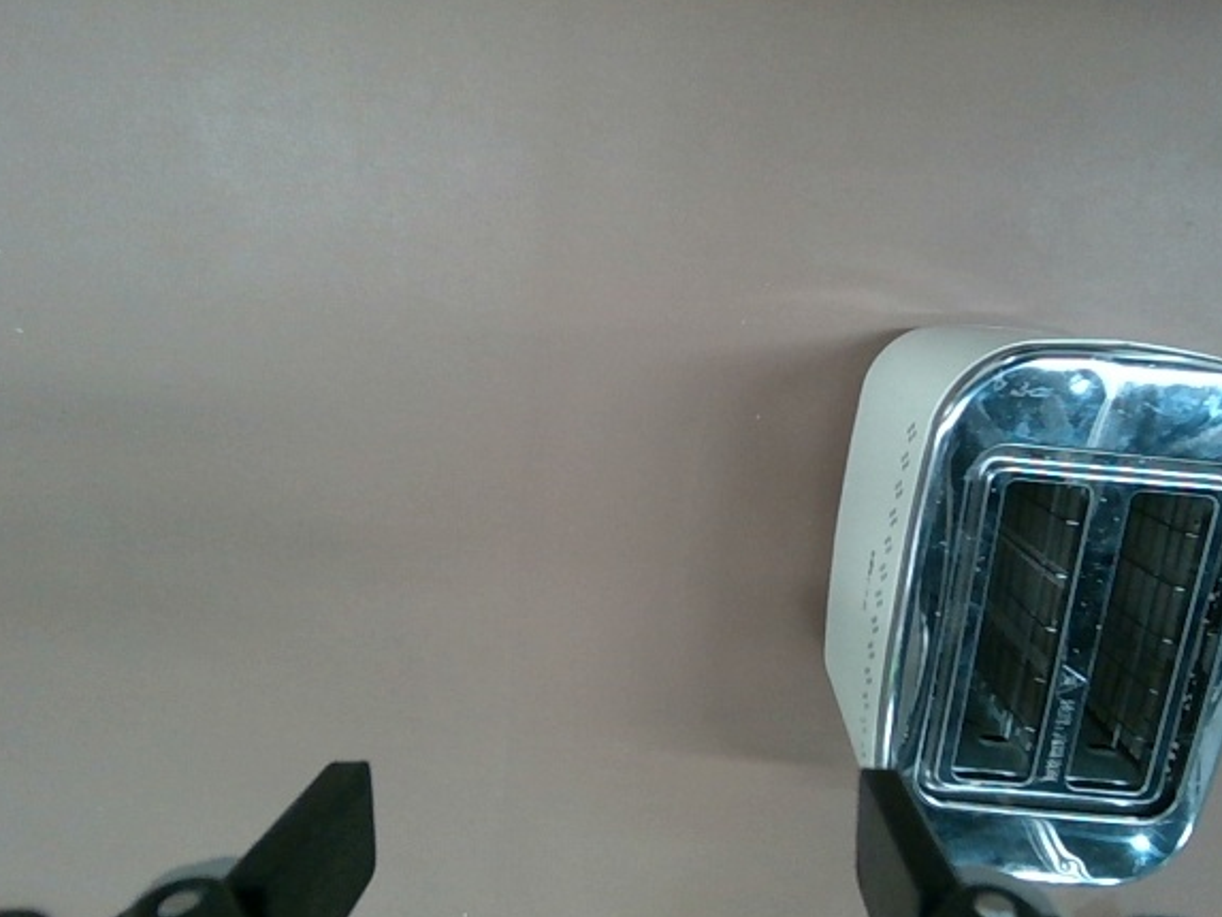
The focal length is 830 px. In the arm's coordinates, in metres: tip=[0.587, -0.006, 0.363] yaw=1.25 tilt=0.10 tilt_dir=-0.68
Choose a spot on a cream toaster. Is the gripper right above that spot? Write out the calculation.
Cream toaster: at (1067, 589)
Where the gripper would land: (673, 460)
Offset right in the picture ≈ 0.174 m
Offset up in the picture ≈ -0.028 m
Picture right, in the arm's axes = (cos(yaw), sin(yaw)) = (cos(1.25), sin(1.25)) = (0.315, 0.949)
Picture up, in the arm's axes = (-sin(yaw), cos(yaw)) = (-0.949, 0.315)
Move = offset right * picture right + offset up * picture up = 0.174 * (0.315, 0.949) + (-0.028) * (-0.949, 0.315) = (0.081, 0.156) m
Target = tip + move = (0.587, -0.006) + (0.081, 0.156) = (0.668, 0.150) m
Distance to move = sqrt(0.081^2 + 0.156^2) = 0.176 m
Lined up (within 0.02 m)? 0.176 >= 0.02, so no
